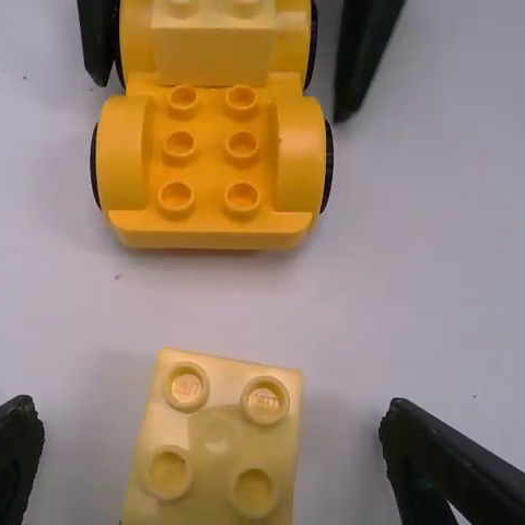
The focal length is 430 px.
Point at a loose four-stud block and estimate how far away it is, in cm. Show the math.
Location: (221, 432)
Edge pixels: (139, 435), (298, 451)
Size in pixels = √((298 - 139)² + (451 - 435)²) = 160 px
Physical size ≈ 3.2 cm
Distance = focal length × physical size / size in pixels = 430 × 3.2 / 160 = 8.6 cm
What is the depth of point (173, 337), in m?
0.12
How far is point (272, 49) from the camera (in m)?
0.11
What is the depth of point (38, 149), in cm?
14.3
